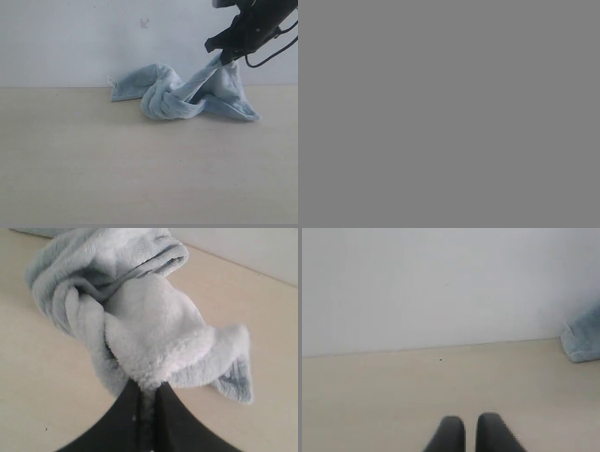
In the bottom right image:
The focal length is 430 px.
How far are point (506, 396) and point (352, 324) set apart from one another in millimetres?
271

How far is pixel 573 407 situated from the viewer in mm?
444

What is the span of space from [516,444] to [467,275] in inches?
20.73

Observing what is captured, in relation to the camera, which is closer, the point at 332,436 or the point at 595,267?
the point at 332,436

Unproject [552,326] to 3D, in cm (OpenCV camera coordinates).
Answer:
(15.5, -2.1, 65.0)

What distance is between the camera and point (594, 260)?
60.3cm

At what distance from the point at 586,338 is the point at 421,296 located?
239mm

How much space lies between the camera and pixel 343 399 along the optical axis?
50.4 centimetres

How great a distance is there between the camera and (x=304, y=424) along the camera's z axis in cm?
46.5

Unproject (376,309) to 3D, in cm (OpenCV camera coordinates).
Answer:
(-10.7, -4.4, 62.4)

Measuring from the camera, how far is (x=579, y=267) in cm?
60.8

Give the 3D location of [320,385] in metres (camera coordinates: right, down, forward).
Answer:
(-0.161, 0.056, 0.540)

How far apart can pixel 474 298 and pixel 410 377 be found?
6.38 inches

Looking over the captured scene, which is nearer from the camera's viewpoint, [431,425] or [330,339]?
[431,425]

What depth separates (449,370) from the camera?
54.5 centimetres

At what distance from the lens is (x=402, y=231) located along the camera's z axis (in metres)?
0.577

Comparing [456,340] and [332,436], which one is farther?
[456,340]

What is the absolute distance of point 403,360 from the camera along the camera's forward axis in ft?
1.908

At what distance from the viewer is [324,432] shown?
44.8cm

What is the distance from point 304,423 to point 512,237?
35.3cm
